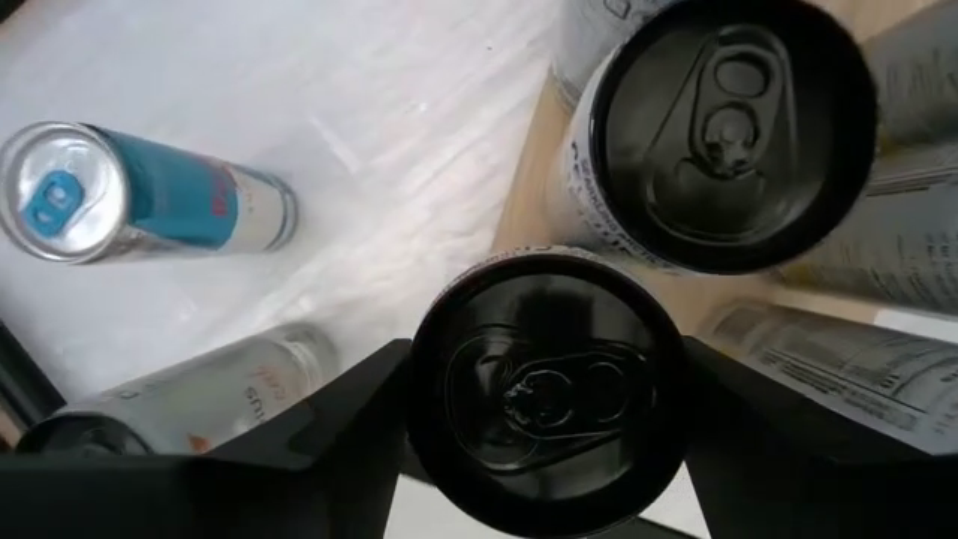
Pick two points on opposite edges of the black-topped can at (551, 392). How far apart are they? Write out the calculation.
Actual size ≈ 5.2 cm
Edge pixels: (412, 384), (684, 400)
Apparent size = √((684 − 412)² + (400 − 384)²) = 272 px
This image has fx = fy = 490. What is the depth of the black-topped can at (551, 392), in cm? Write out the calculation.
Distance from the camera = focal length × actual size / apparent size = 490 × 5.2 / 272 = 9.4 cm
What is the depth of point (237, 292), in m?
0.313
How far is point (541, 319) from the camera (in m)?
0.093
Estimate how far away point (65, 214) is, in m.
0.175
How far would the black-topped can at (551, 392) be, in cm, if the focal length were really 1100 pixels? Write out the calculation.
Distance from the camera = focal length × actual size / apparent size = 1100 × 5.2 / 272 = 21.0 cm
